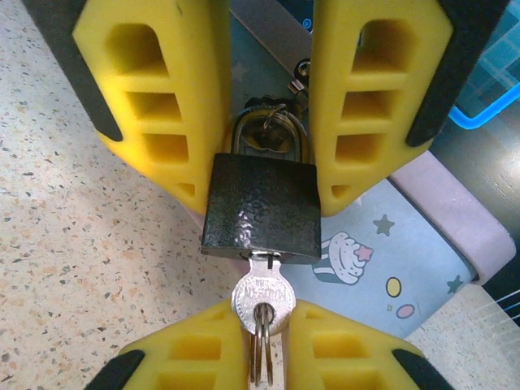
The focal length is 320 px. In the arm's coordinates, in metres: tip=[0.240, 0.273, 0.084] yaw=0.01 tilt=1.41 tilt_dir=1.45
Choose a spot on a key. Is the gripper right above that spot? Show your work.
Key: at (262, 296)
Spot straight below the gripper: (265, 316)
Error right in the picture ≈ -0.010 m
Error up in the picture ≈ -0.004 m
Picture right, in the arm's axes = (cos(yaw), sin(yaw)) = (cos(0.01), sin(0.01)) = (1.000, 0.010)
Picture up, in the arm's axes = (-sin(yaw), cos(yaw)) = (-0.010, 1.000)
Move = error right × picture right + error up × picture up = -0.010 × (1.000, 0.010) + (-0.004) × (-0.010, 1.000) = (-0.010, -0.004) m
New position = tip + move = (0.240, 0.273) + (-0.010, -0.004) = (0.230, 0.269) m
Distance to move = √((-0.010)² + (-0.004)²) = 0.011 m
Lined up (within 0.02 m)? 0.011 < 0.02, so yes
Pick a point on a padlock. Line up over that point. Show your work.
Padlock: at (260, 215)
Spot straight below the gripper: (265, 316)
Error right in the picture ≈ -0.020 m
Error up in the picture ≈ 0.010 m
Picture right, in the arm's axes = (cos(yaw), sin(yaw)) = (cos(0.01), sin(0.01)) = (1.000, 0.010)
Picture up, in the arm's axes = (-sin(yaw), cos(yaw)) = (-0.010, 1.000)
Move = error right × picture right + error up × picture up = -0.020 × (1.000, 0.010) + 0.010 × (-0.010, 1.000) = (-0.020, 0.010) m
New position = tip + move = (0.240, 0.273) + (-0.020, 0.010) = (0.220, 0.283) m
Distance to move = √((-0.020)² + 0.010²) = 0.022 m
Already lined up (within 0.02 m)? 0.022 ≥ 0.02, so no
